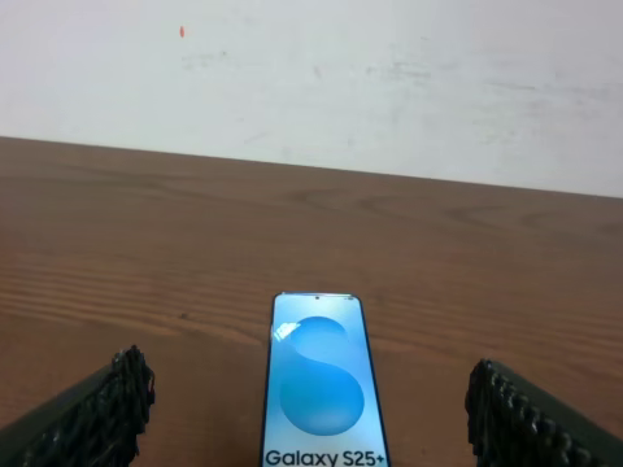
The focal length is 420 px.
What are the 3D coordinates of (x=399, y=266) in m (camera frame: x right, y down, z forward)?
(0.088, 0.033, 0.424)

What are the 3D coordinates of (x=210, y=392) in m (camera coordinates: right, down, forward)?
(-0.068, 0.107, 0.282)

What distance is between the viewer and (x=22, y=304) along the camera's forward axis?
33.5 centimetres

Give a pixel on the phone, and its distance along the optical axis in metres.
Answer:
(318, 376), 0.289 metres

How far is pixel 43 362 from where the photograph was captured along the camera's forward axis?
29.0 cm

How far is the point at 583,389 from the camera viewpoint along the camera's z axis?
0.309 meters

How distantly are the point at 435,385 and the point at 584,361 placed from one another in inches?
5.24

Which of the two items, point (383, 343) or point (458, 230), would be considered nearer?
point (383, 343)

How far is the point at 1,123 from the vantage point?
24.32 inches

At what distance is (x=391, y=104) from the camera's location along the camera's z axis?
56.7 cm

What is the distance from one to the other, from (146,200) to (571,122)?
563 mm

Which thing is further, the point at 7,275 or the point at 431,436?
the point at 7,275

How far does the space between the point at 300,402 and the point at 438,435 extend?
9.1 centimetres

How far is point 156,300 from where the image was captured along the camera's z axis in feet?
1.156

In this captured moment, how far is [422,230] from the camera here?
0.489 metres

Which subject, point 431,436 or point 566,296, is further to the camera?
point 566,296

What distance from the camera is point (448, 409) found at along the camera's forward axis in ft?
0.937

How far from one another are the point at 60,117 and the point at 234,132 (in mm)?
257
